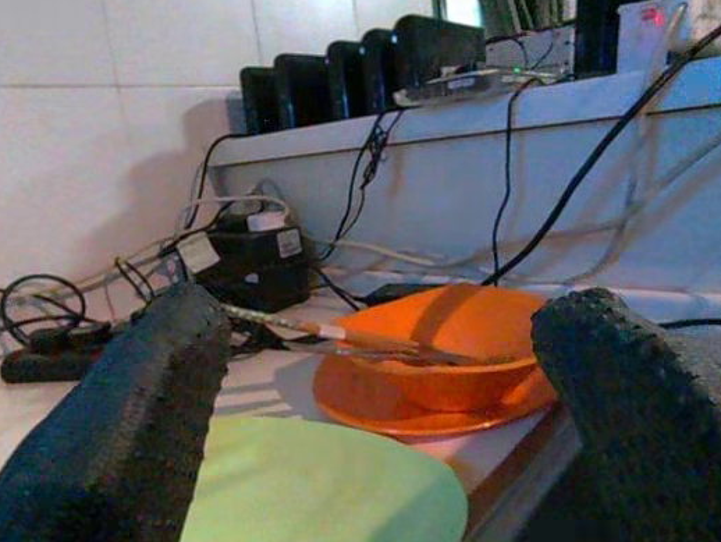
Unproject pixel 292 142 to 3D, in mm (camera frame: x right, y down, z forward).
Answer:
(-93, -175, 755)

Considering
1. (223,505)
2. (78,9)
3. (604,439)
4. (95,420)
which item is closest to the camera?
(95,420)

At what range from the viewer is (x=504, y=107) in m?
0.541

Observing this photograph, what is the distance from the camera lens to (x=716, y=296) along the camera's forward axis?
47.2 cm

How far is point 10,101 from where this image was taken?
0.692 m

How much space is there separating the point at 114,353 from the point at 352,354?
1.108 ft

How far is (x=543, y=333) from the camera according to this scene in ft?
0.335

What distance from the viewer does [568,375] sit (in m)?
0.094

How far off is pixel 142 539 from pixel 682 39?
1.711 feet

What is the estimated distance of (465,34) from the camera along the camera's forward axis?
2.413ft

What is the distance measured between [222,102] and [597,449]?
0.915 meters

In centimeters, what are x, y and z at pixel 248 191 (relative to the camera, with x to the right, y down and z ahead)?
(-17.7, -12.5, 86.8)

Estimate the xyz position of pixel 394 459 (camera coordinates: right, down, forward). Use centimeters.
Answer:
(2.1, 11.7, 34.6)

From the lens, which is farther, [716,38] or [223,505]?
[716,38]

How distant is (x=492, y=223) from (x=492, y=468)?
295 millimetres

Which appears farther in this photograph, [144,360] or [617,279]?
[617,279]

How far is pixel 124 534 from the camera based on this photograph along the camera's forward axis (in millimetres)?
61

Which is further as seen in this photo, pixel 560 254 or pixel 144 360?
pixel 560 254

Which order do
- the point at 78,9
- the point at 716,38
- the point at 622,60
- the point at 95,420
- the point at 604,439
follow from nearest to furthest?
the point at 95,420
the point at 604,439
the point at 716,38
the point at 622,60
the point at 78,9

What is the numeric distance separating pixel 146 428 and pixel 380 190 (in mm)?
630

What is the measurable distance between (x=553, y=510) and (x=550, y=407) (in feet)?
0.290

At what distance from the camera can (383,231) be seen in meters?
0.696

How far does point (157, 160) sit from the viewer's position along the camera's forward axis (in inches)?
32.77
